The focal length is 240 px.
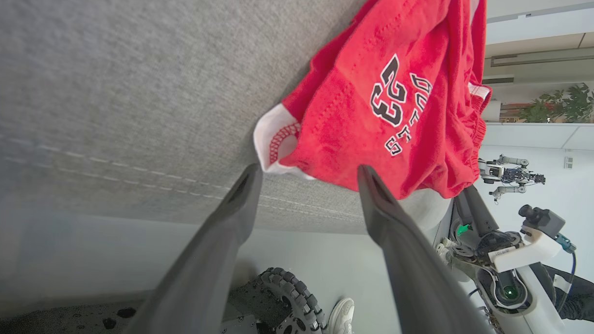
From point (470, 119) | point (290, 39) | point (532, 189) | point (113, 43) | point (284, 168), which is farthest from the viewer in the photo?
point (532, 189)

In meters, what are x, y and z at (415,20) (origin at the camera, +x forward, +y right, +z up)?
(0.114, 0.060, 0.074)

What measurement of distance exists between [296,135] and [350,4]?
6.8cm

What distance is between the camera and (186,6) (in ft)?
0.221

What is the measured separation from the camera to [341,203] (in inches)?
7.34

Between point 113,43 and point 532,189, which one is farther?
point 532,189

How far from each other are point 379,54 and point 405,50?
0.033m

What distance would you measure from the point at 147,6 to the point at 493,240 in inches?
14.67

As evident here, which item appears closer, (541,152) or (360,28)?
(360,28)

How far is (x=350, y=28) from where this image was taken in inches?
4.11

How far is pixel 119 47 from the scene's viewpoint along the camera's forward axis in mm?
62

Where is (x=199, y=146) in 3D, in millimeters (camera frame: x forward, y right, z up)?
(92, -37, 8)

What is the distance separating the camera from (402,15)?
10.8 centimetres

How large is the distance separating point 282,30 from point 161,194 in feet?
0.269

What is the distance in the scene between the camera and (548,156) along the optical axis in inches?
101.17

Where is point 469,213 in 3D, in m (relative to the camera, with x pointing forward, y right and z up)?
(0.296, 0.220, -0.060)

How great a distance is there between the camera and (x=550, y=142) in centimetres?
247.7

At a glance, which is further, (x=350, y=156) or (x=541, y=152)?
(x=541, y=152)

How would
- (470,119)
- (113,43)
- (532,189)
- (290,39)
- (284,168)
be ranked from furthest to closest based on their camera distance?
(532,189) > (470,119) > (284,168) > (290,39) > (113,43)

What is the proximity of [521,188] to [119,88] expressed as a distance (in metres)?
3.267

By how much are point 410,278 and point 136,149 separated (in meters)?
0.092

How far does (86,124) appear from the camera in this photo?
0.217 ft

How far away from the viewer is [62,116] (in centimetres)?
6.1
